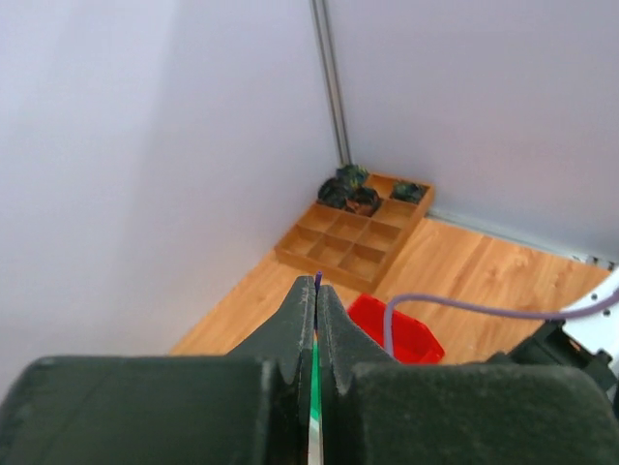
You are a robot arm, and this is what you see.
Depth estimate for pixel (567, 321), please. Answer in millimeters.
around 384 mm
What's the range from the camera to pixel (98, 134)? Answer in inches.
around 25.9 in
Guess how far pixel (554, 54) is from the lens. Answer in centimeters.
around 71.8 cm
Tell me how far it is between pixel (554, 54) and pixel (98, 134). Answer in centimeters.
around 77.8 cm
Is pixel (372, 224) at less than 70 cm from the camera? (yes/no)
no
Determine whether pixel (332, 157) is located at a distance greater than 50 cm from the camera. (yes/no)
yes
